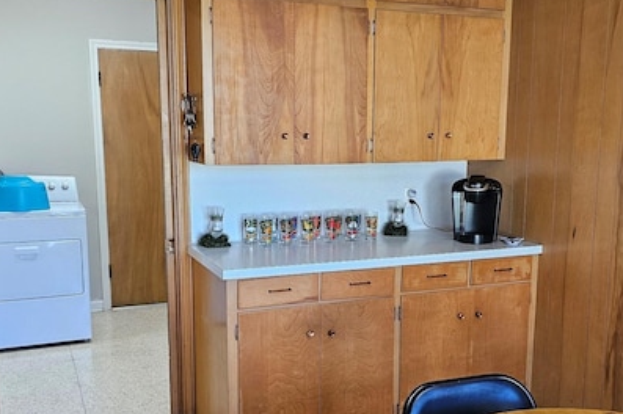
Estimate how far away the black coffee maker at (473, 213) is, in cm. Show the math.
Opposite edges: (477, 175), (477, 244)
Actual size ≈ 34.1 cm
Size in pixels = 244 - 175 = 69 px
Focal length ≈ 660 px
Distance from the camera = focal length × actual size / size in pixels = 660 × 34.1 / 69 = 326.2 cm
